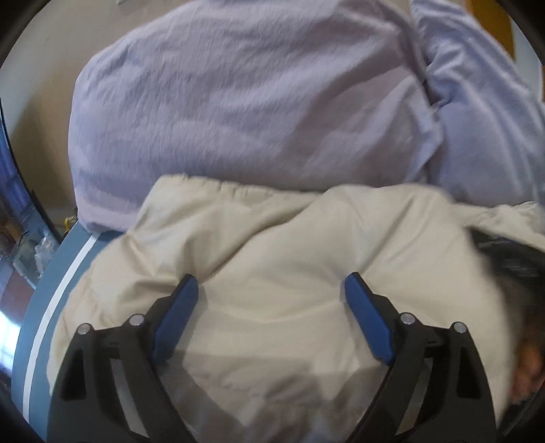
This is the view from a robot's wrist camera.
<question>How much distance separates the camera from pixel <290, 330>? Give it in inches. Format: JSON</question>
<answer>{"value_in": 3.9}</answer>
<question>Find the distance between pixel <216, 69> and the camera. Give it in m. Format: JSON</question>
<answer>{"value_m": 0.159}</answer>
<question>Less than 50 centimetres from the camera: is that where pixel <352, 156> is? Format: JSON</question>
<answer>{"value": true}</answer>
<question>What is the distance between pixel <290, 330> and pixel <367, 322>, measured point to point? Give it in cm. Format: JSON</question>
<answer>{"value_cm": 4.0}</answer>
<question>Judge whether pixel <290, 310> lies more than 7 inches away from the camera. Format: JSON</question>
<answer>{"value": false}</answer>
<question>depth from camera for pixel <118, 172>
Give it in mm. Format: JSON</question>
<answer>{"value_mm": 214}</answer>
